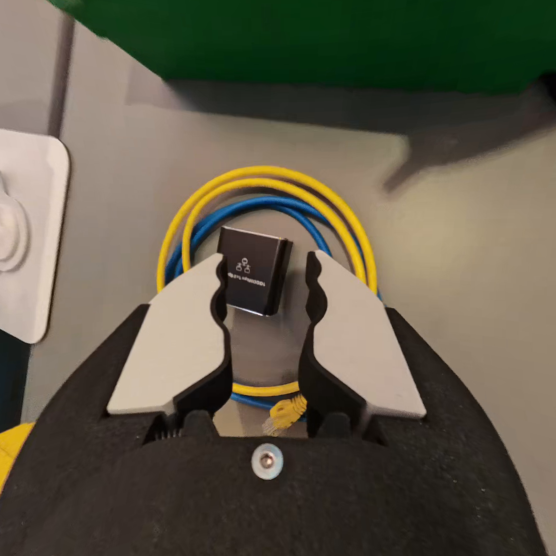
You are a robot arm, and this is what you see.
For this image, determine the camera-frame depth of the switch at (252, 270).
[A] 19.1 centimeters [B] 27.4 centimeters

A

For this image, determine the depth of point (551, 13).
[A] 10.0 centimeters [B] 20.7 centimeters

A

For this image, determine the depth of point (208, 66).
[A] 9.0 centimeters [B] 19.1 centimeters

B

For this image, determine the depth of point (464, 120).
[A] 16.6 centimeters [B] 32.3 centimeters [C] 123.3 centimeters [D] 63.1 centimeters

A

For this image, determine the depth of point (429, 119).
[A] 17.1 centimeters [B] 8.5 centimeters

A

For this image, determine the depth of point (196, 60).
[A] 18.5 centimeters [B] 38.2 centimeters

A

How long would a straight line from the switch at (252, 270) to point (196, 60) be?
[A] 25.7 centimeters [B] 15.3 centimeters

B

